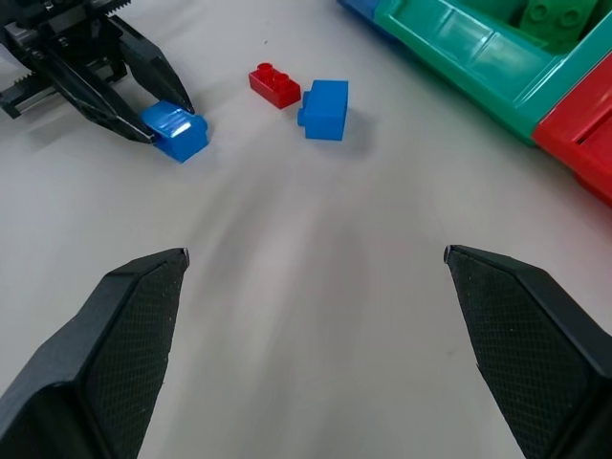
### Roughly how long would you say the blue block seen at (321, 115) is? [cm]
3.4 cm.

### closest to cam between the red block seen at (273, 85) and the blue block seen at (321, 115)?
The blue block.

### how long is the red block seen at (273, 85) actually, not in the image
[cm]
3.2 cm.

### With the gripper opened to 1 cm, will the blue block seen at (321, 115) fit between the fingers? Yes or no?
No.

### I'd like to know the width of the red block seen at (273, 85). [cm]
1.9 cm.

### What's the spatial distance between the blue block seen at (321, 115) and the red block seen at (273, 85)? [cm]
5.0 cm.

